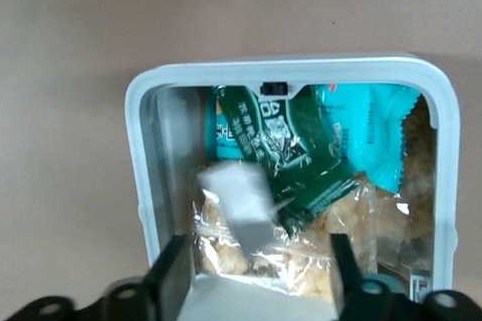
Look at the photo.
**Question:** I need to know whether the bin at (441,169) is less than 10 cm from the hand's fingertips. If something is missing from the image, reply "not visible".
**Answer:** yep

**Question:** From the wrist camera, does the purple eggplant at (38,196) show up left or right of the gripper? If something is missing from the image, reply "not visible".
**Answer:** not visible

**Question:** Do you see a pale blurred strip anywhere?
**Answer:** yep

